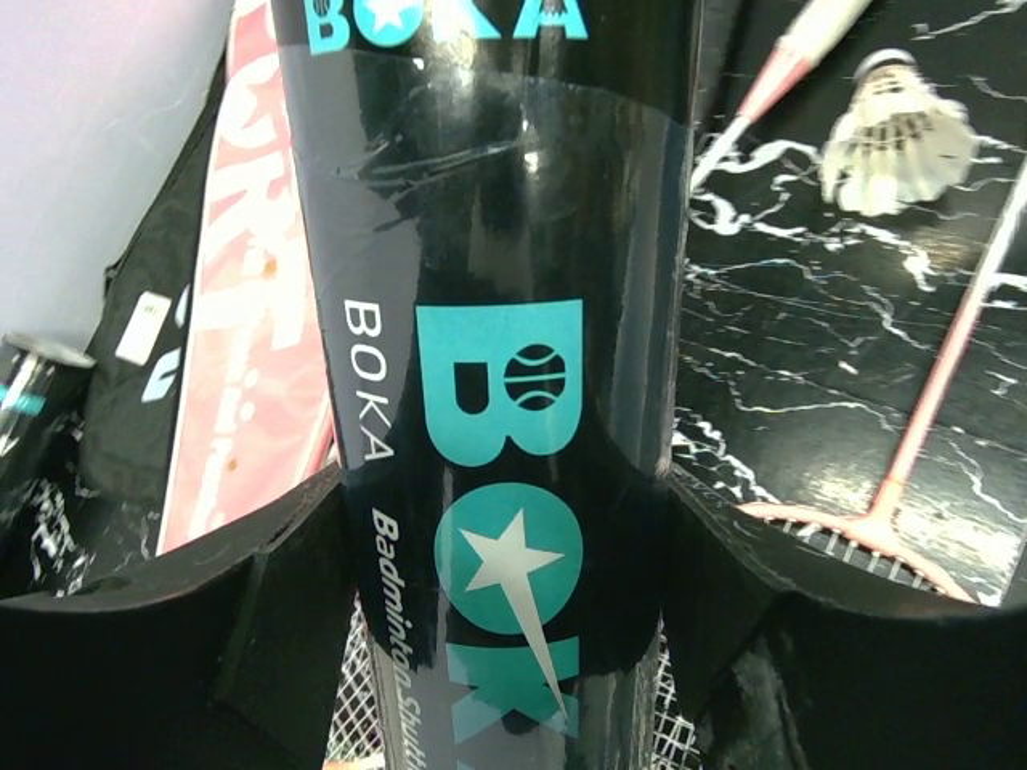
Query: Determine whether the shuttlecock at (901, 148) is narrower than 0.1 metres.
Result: yes
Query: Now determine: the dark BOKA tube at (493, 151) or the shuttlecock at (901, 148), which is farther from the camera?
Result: the shuttlecock
